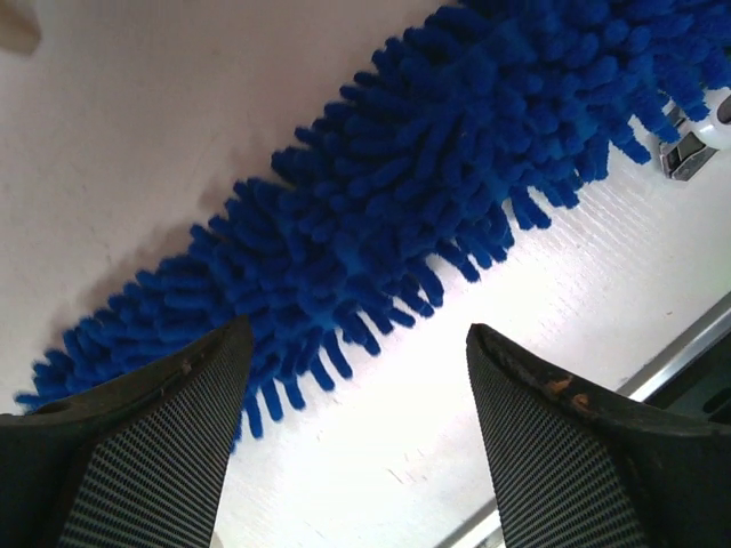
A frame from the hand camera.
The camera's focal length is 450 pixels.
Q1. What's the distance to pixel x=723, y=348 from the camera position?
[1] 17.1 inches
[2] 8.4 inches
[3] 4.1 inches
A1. [2] 8.4 inches

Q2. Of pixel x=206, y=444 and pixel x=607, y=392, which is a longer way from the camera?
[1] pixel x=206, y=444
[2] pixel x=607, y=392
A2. [1] pixel x=206, y=444

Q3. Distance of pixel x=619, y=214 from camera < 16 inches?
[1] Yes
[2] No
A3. [1] Yes

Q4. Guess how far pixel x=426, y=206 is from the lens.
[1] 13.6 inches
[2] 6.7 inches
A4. [2] 6.7 inches

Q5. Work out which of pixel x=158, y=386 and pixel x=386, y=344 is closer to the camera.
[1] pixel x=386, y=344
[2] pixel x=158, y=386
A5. [2] pixel x=158, y=386

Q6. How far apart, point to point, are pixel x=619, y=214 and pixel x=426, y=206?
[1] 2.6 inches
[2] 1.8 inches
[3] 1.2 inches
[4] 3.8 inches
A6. [4] 3.8 inches

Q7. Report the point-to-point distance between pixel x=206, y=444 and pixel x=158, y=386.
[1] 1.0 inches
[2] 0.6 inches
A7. [1] 1.0 inches

